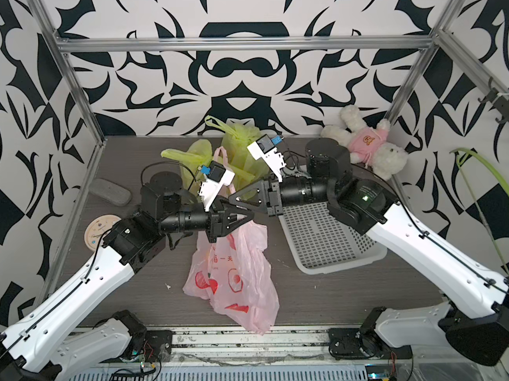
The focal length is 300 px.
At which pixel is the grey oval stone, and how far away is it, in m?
(118, 195), 1.008 m
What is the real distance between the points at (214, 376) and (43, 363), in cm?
44.9
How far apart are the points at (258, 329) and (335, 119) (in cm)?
85.8
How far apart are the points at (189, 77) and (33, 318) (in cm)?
85.5
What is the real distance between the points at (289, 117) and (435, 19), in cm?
54.9
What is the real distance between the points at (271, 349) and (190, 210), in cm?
46.3
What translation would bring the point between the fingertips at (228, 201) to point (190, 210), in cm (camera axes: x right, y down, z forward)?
-7.2, 1.5, -1.7
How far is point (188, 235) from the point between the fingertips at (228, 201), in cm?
11.6
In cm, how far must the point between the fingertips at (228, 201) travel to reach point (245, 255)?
13.4
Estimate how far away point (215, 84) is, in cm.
108.9
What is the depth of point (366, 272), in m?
0.780
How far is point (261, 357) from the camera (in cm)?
74.1
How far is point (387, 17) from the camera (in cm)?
90.4
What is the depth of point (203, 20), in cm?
90.1
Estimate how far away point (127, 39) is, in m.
0.948
